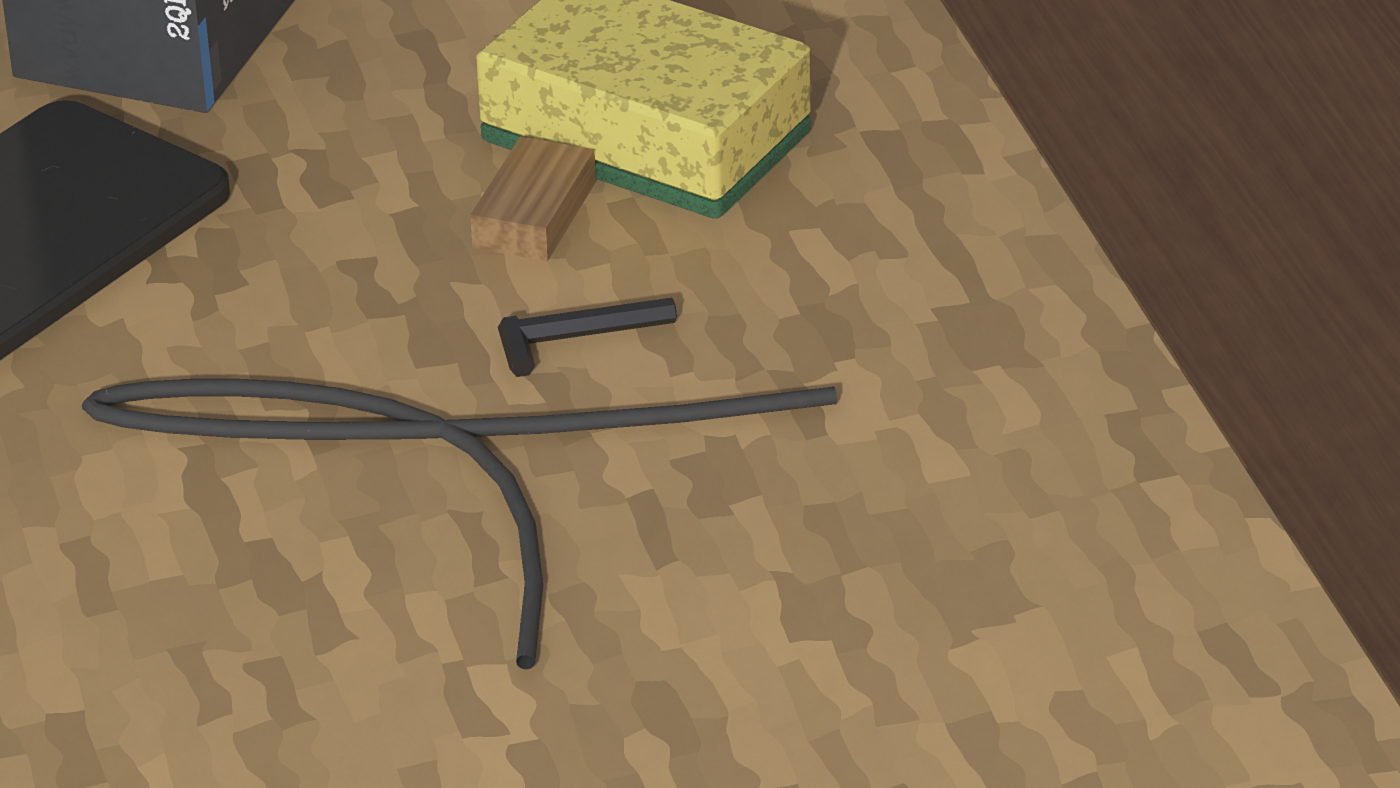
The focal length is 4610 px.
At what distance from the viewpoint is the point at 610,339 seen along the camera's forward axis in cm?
132.7

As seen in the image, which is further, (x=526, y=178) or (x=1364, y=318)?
(x=1364, y=318)

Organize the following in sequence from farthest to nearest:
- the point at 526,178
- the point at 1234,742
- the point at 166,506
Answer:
the point at 526,178 → the point at 166,506 → the point at 1234,742

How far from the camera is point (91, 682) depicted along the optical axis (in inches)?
47.75

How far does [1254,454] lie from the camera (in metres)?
2.62

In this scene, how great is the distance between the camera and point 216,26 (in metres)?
1.42

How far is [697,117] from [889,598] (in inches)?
7.57

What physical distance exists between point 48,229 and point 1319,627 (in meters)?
0.40

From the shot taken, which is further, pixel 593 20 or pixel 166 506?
pixel 593 20

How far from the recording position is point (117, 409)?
1.30 m

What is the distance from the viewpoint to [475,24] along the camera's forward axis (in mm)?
1460

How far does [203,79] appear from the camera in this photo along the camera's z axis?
141.5cm

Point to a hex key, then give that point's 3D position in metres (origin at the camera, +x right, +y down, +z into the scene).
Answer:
(577,326), at (-0.035, -0.019, 1.324)

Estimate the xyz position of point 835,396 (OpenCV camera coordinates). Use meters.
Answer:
(0.038, 0.001, 1.297)

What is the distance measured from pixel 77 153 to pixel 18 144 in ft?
0.06

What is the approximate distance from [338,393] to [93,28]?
0.18 meters

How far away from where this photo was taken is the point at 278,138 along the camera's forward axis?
4.632 ft

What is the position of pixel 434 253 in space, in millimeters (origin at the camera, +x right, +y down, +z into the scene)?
(-78, -42, 1362)
